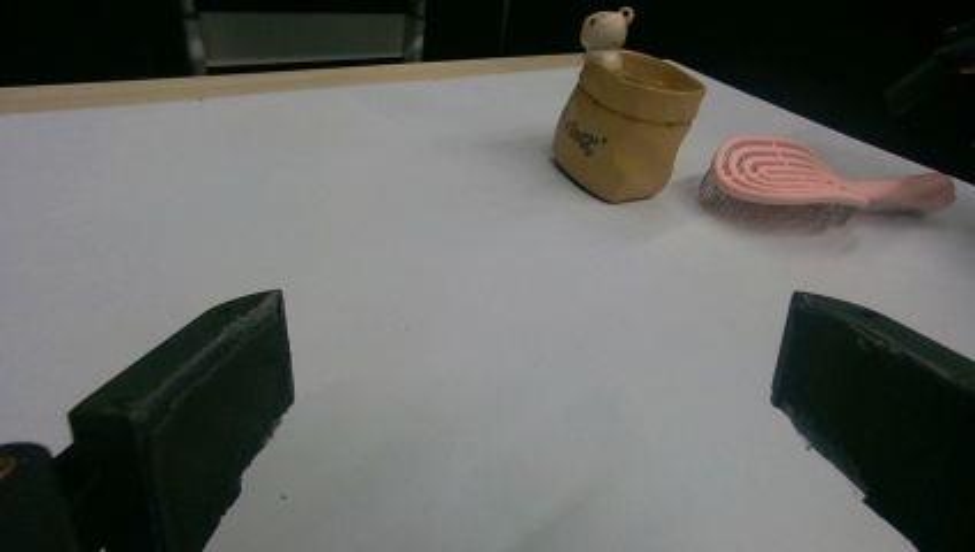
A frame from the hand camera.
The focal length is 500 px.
the small tan pouch-shaped cup width, estimated	2.9 inches.
